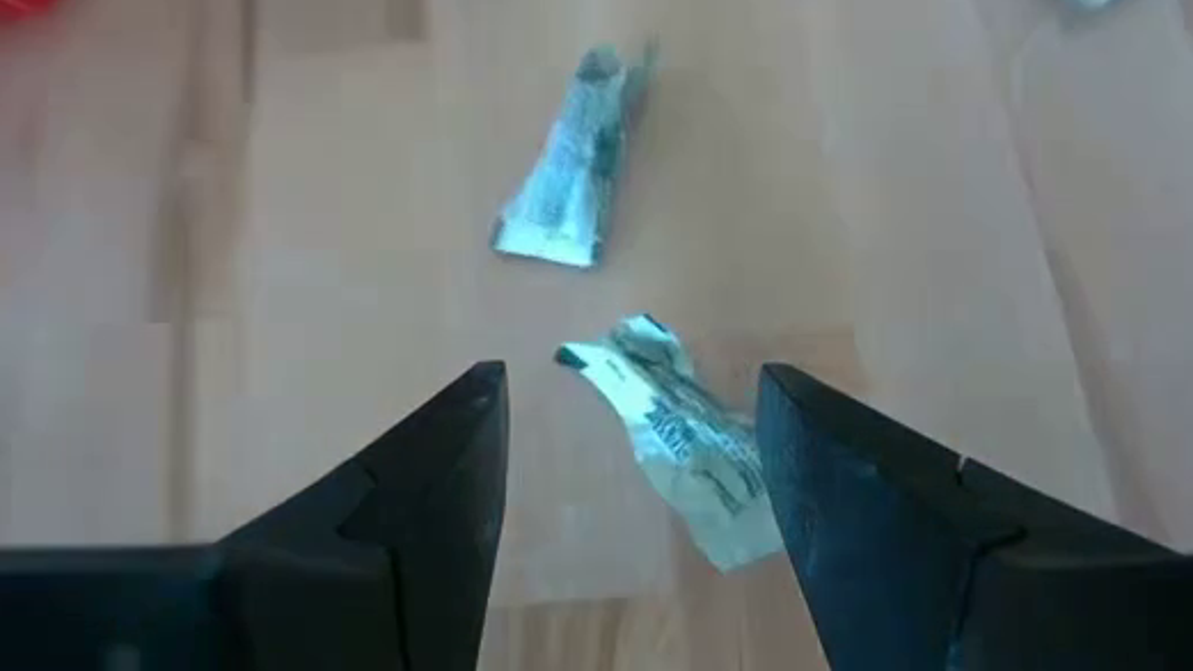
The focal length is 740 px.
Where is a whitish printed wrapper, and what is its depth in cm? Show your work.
Pixel: (694, 445)
Opposite edges: (611, 333), (773, 550)
Apparent size = √((773 - 611)² + (550 - 333)²) = 271 px
Actual size ≈ 5.1 cm
Depth = focal length × actual size / apparent size = 740 × 5.1 / 271 = 13.9 cm
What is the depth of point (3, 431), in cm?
15.8
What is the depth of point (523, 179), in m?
0.168
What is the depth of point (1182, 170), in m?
0.159
